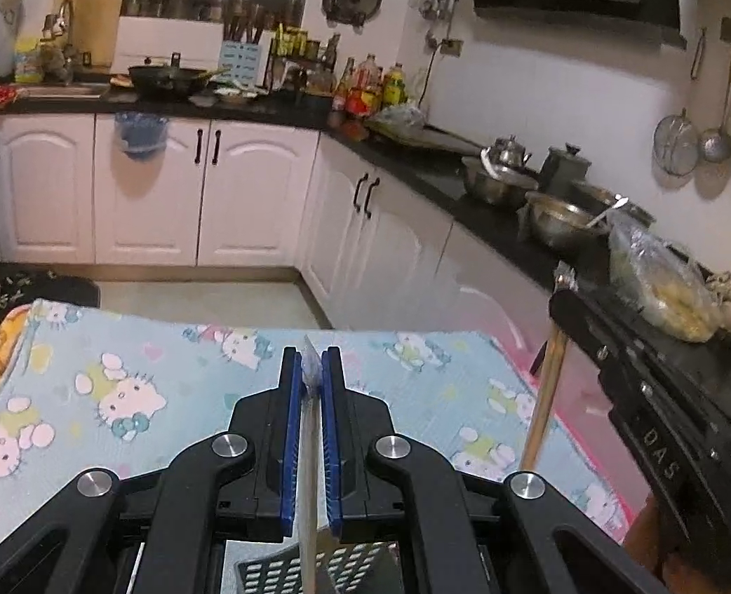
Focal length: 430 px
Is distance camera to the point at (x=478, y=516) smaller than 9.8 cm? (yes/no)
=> yes
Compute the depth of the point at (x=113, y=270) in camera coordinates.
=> around 146 cm
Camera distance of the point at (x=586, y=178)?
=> around 116 cm
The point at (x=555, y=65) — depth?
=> around 119 cm
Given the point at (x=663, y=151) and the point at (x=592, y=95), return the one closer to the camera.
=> the point at (x=663, y=151)
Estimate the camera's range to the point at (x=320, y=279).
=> around 159 cm
